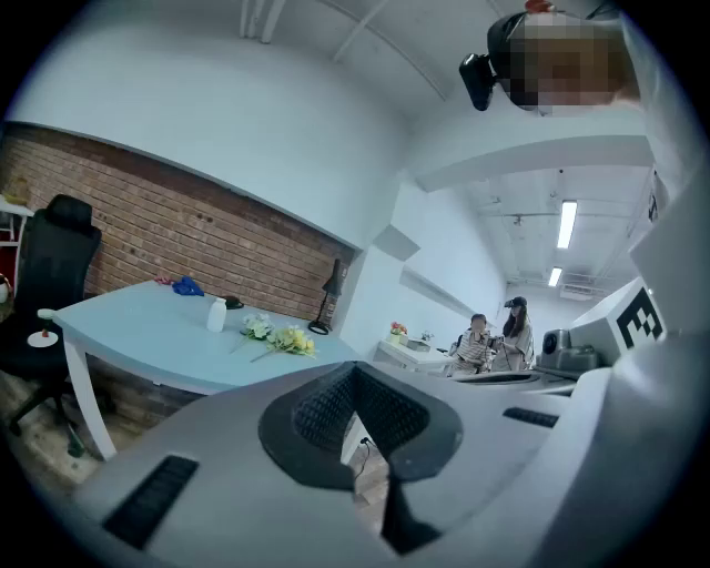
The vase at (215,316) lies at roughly 51.0 cm from the camera.
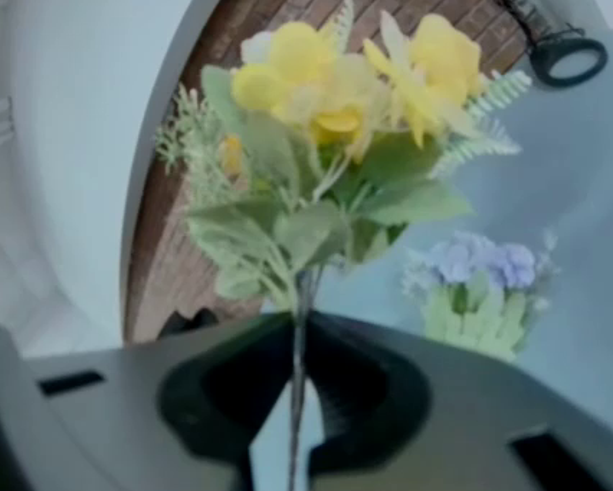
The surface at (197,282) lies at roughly 114.4 cm from the camera.
